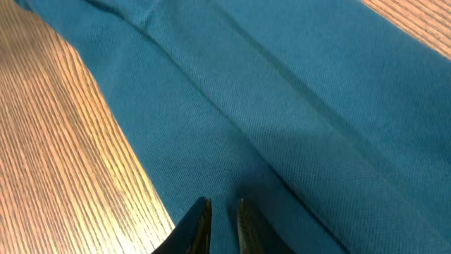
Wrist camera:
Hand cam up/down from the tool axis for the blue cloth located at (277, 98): up
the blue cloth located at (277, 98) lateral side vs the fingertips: right
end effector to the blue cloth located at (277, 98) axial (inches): 2.0
